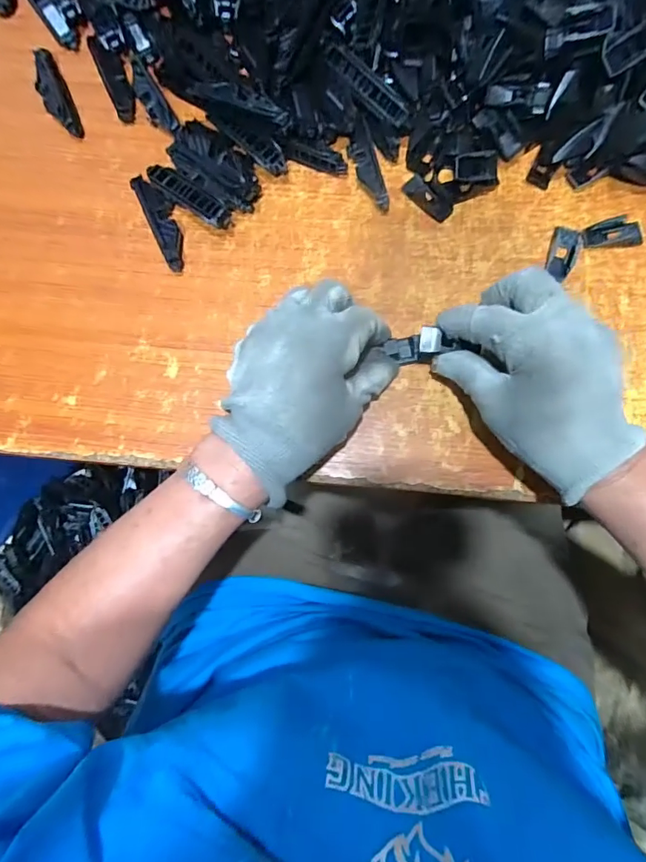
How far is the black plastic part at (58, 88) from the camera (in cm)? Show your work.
Opposite edges: (35, 50), (78, 139)
Physical size: about 8.0 cm
Size in the image = sqrt((78 - 35)^2 + (139 - 50)^2) = 99 px
Focal length: about 460 px
Distance from the camera = focal length * physical size / size in the image = 460 * 8.0 / 99 = 37.2 cm
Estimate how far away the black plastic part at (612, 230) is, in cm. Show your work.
Opposite edges: (581, 236), (641, 230)
Physical size: about 4.4 cm
Size in the image = sqrt((641 - 581)^2 + (236 - 230)^2) = 60 px
Distance from the camera = focal length * physical size / size in the image = 460 * 4.4 / 60 = 33.7 cm
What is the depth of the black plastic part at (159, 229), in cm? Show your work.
Opposite edges: (139, 175), (182, 270)
Physical size: about 8.1 cm
Size in the image = sqrt((182 - 139)^2 + (270 - 175)^2) = 104 px
Distance from the camera = focal length * physical size / size in the image = 460 * 8.1 / 104 = 35.8 cm
